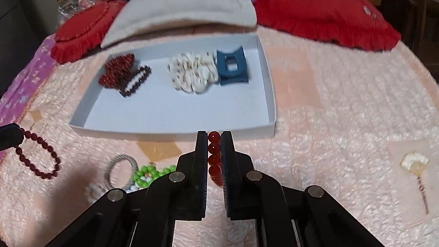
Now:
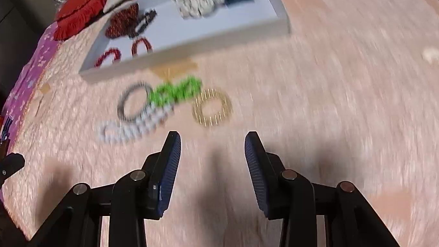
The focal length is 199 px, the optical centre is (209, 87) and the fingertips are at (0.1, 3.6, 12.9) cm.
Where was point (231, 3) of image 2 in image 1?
[224, 82]
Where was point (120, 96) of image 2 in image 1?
[108, 162]
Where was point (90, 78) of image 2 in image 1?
[80, 130]
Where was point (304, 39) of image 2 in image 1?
[287, 143]
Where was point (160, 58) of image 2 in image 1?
[147, 138]
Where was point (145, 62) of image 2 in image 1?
[132, 135]
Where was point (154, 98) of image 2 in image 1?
[138, 179]
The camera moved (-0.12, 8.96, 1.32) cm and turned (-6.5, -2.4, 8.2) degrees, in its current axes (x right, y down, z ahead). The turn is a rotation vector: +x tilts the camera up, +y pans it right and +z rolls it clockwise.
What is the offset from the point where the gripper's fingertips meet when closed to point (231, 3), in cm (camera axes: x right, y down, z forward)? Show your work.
In image 1: (224, 82)
Lens distortion: too large to triangulate
Estimated depth ≈ 30.5 cm
Right of the camera ≈ 3.6 cm
Down from the camera ≈ -13.8 cm
Offset = (right, down, depth) - fingertips = (3.6, -13.8, 30.5) - (0.1, 3.6, 12.9) = (3.5, -17.4, 17.6) cm
Between the fingers? no
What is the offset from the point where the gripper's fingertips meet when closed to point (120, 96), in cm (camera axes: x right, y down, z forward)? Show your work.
In image 1: (108, 162)
Lens distortion: too large to triangulate
Estimated depth ≈ 26.2 cm
Right of the camera ≈ -12.5 cm
Down from the camera ≈ 1.3 cm
Offset = (right, down, depth) - fingertips = (-12.5, 1.3, 26.2) - (0.1, 3.6, 12.9) = (-12.6, -2.3, 13.3) cm
Between the fingers? no
